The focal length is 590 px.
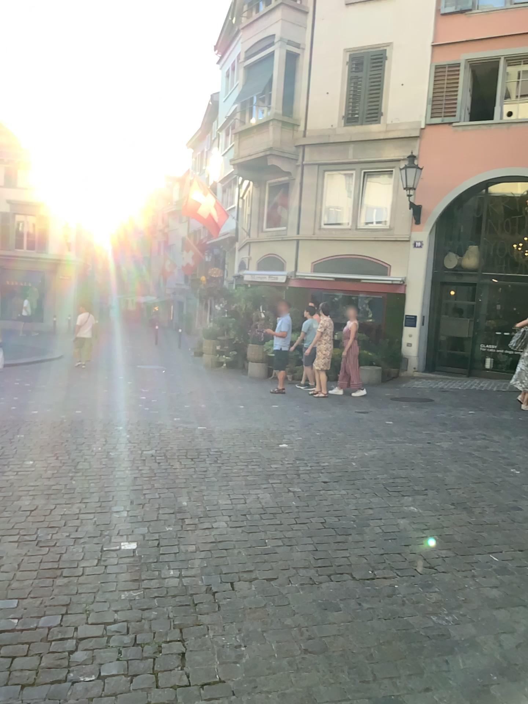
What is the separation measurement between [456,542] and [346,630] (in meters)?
1.38

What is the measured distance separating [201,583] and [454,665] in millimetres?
1255

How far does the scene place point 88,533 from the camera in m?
3.58

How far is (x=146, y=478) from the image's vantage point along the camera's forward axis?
470 centimetres

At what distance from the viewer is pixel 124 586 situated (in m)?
2.92

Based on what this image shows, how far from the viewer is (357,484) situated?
481 centimetres

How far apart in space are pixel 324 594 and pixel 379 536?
36.3 inches

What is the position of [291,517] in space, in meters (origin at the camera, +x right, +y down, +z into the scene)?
(0.19, 1.17, 4.00)

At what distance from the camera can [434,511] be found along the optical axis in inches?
166

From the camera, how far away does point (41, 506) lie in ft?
13.2

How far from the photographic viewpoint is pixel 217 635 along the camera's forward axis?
2.49 metres

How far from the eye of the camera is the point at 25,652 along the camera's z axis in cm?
234

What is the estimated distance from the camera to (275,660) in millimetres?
2316

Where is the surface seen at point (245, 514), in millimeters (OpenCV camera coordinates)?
(-124, 1158, 4016)

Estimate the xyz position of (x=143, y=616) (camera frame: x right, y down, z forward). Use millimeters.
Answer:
(-537, 1217, 2641)
